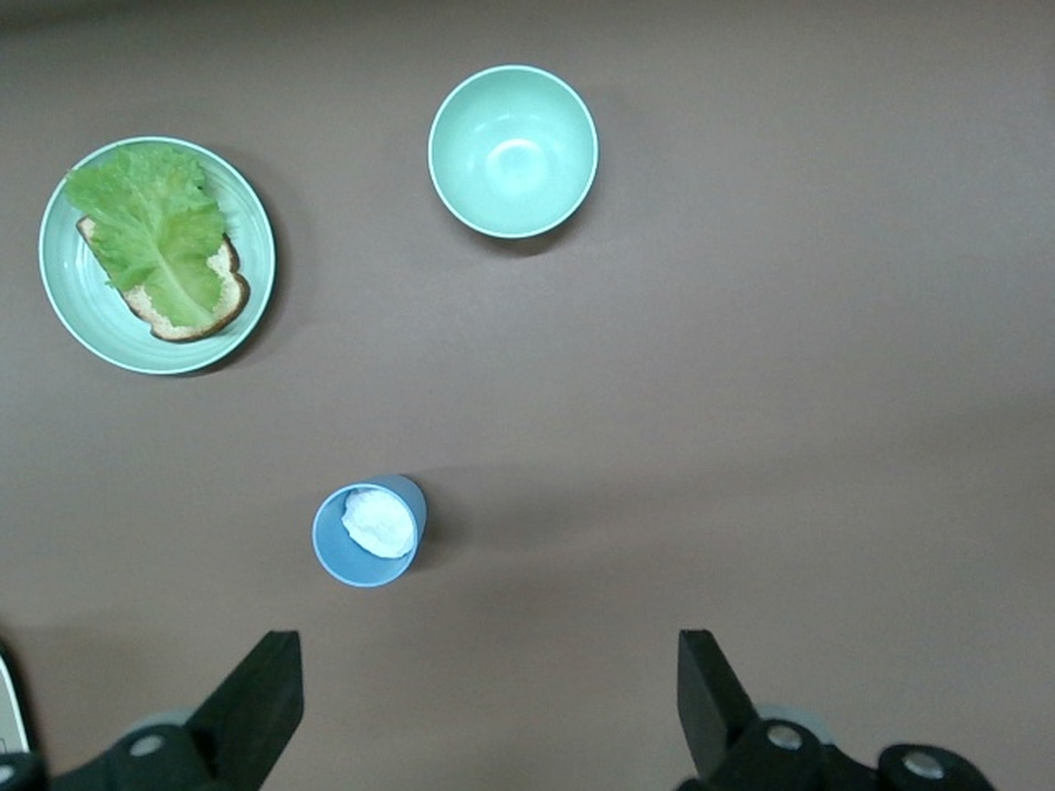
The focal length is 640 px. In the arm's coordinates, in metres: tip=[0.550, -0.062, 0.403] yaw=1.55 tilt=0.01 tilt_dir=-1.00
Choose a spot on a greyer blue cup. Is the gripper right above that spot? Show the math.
Greyer blue cup: pixel (360, 569)
Going straight down, the gripper lands at: (525, 428)
Offset right in the image ~ -0.131 m
Offset up in the image ~ -0.100 m
Image right, in the arm's axes = (cos(yaw), sin(yaw)) = (cos(1.55), sin(1.55)) = (0.021, 1.000)
Image up, in the arm's axes = (-sin(yaw), cos(yaw)) = (-1.000, 0.021)
Move = offset right * image right + offset up * image up = -0.131 * (0.021, 1.000) + (-0.100) * (-1.000, 0.021) = (0.097, -0.133) m
New position = tip + move = (0.550, -0.062) + (0.097, -0.133) = (0.647, -0.195) m
Distance to move = sqrt(0.097**2 + (-0.133)**2) = 0.165 m
Lined up (within 0.02 m)? 0.165 >= 0.02, so no
